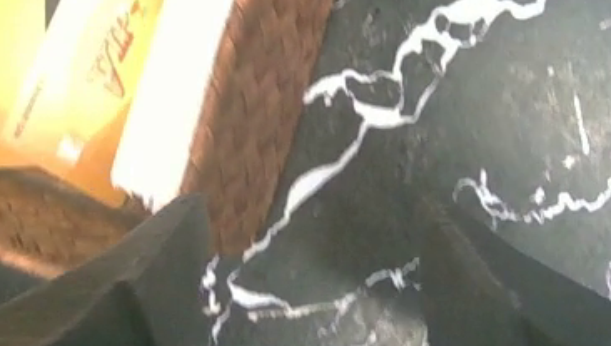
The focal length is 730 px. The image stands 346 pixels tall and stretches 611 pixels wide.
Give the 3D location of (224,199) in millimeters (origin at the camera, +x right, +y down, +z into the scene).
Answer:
(-22, 7, 196)

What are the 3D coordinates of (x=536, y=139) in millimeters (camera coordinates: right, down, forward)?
(72, -10, 223)

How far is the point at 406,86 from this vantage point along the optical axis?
9.12 inches

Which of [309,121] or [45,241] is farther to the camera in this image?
[309,121]

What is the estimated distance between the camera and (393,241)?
0.234 metres

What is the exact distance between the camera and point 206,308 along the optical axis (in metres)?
0.250

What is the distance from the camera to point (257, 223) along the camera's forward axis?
0.773 feet

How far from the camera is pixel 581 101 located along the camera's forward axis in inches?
8.62

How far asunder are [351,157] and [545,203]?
0.062 metres

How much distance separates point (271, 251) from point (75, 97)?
8.7 cm

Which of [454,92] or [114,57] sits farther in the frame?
[114,57]

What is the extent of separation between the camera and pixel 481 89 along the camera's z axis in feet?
0.742

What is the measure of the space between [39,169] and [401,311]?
0.136 metres

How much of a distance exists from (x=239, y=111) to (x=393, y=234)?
7.6 cm

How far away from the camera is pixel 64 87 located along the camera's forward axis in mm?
254

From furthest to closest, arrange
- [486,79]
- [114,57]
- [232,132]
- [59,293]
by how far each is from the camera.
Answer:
[114,57] > [486,79] > [232,132] > [59,293]

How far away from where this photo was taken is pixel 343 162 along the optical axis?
23.8 centimetres

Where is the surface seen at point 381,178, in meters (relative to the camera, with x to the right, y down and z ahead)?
(0.025, 0.001, 0.235)

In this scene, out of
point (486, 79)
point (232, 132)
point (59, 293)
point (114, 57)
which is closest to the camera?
point (59, 293)

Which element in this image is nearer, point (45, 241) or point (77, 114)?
point (45, 241)

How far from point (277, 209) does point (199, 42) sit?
0.247ft

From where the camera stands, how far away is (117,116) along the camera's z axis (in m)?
0.249

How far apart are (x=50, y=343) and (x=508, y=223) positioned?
0.573ft
